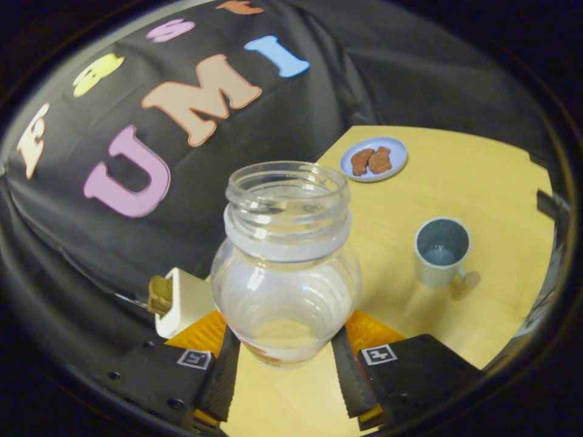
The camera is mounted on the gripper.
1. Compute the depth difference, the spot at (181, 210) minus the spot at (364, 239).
~21.7 centimetres
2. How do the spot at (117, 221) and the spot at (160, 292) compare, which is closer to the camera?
the spot at (160, 292)
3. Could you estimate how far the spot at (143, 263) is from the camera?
~58.6 centimetres
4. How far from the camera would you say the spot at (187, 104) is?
~48.4 centimetres
